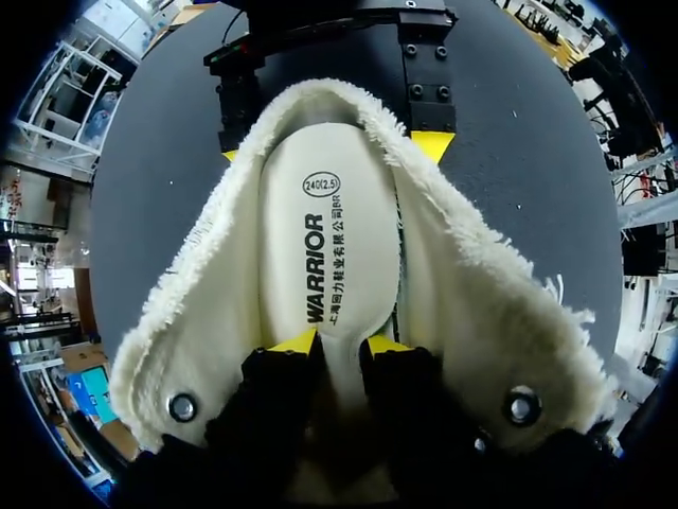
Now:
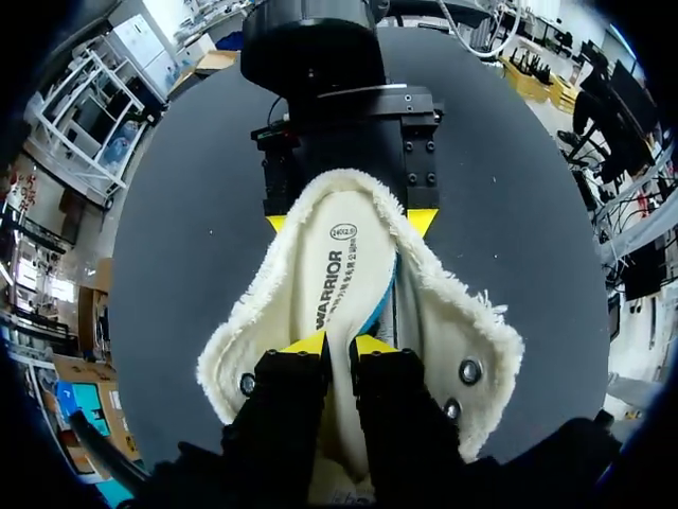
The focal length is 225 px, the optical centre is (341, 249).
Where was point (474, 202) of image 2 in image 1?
[494, 136]
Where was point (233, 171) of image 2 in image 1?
[194, 111]
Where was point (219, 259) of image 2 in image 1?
[179, 215]
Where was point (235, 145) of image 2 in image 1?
[199, 84]
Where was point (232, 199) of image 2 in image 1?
[192, 143]
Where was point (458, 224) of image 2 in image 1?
[475, 161]
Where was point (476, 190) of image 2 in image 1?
[496, 123]
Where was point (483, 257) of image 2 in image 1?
[507, 206]
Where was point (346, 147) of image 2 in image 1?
[328, 66]
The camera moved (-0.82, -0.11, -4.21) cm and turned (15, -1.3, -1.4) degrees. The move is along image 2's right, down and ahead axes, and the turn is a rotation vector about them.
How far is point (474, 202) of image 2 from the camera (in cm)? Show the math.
Same point in image 1: (494, 136)
Lens distortion: too large to triangulate
Depth by eye ≈ 16.1 cm
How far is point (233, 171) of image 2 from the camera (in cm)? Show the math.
Same point in image 1: (194, 111)
Lens distortion: too large to triangulate
Depth by eye ≈ 21.2 cm
